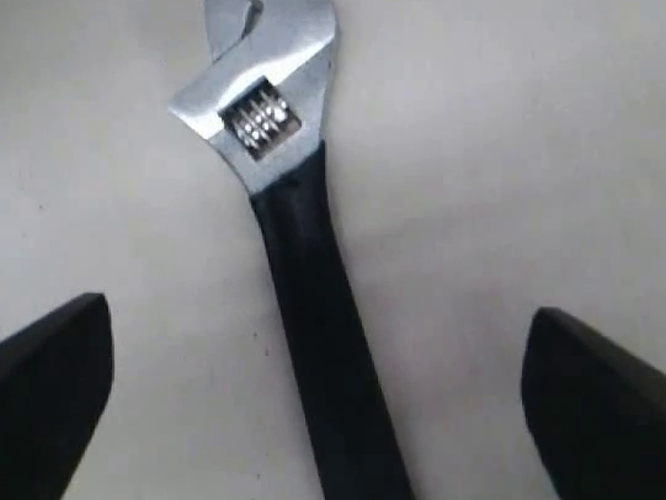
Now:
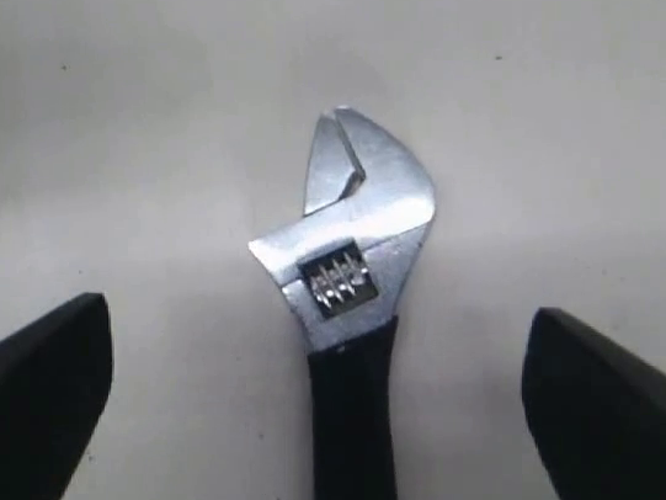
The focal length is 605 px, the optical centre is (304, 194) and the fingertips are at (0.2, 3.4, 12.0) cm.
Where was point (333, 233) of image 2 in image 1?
[244, 73]
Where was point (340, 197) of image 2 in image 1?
[243, 35]
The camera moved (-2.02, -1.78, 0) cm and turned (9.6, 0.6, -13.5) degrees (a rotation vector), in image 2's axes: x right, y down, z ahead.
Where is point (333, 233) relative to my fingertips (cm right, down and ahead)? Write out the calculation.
In image 1: (244, 73)
Lens distortion: small
Corrected for the turn = (244, 73) rotated by (-9.6, -0.6, 13.5) degrees = (257, 164)
Disparity in x = 257 − 333 = -76 px
Pixels from centre = 257 − 304 = -47 px
Depth = (focal length × move right − pixels from centre × move ahead) ÷ disparity = (605 × (-2.02) − (-47) × 0) ÷ (-76) = (-1222.1 − 0) ÷ (-76) = -1222.1 ÷ (-76) = 16.1 cm
Right of the camera = (x − centre x) × depth ÷ focal length = (333 − 304) × 16.1 ÷ 605 = 0.8 cm
Down from the camera = (y − centre y) × depth ÷ focal length = (233 − 194) × 16.1 ÷ 605 = 1.0 cm
From the fingertips = (right, down, depth) − fingertips = (0.8, 1.0, 16.1) − (0.2, 3.4, 12.0) = (0.6, -2.4, 4.1) cm
Would closing now pinch that exact spot? no
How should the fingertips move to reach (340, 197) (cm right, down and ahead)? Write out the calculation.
In image 1: (243, 35)
Lens distortion: small
Corrected for the turn = (243, 35) rotated by (-9.6, -0.6, 13.5) degrees = (265, 129)
Disparity in x = 265 − 340 = -75 px
Pixels from centre = 265 − 304 = -39 px
Depth = (focal length × move right − pixels from centre × move ahead) ÷ disparity = (605 × (-2.02) − (-39) × 0) ÷ (-75) = (-1222.1 − 0) ÷ (-75) = -1222.1 ÷ (-75) = 16.3 cm
Right of the camera = (x − centre x) × depth ÷ focal length = (340 − 304) × 16.3 ÷ 605 = 1.0 cm
Down from the camera = (y − centre y) × depth ÷ focal length = (197 − 194) × 16.3 ÷ 605 = 0.1 cm
From the fingertips = (right, down, depth) − fingertips = (1.0, 0.1, 16.3) − (0.2, 3.4, 12.0) = (0.8, -3.3, 4.3) cm
Would closing now pinch that exact spot? no
